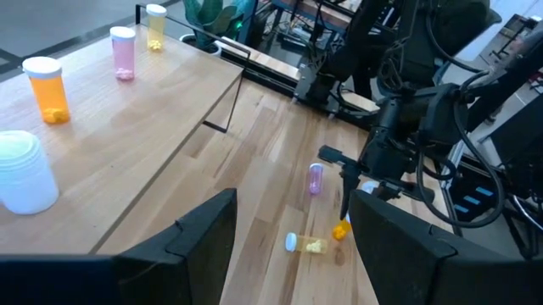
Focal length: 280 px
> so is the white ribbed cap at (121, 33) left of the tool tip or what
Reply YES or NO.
YES
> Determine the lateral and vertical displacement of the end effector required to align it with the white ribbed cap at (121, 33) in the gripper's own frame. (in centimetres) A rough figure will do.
left 19, then up 8
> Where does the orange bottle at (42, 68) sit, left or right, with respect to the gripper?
left
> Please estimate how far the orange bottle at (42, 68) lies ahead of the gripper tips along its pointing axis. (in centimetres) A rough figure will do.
15
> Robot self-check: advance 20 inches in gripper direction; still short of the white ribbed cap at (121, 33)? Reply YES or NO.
NO
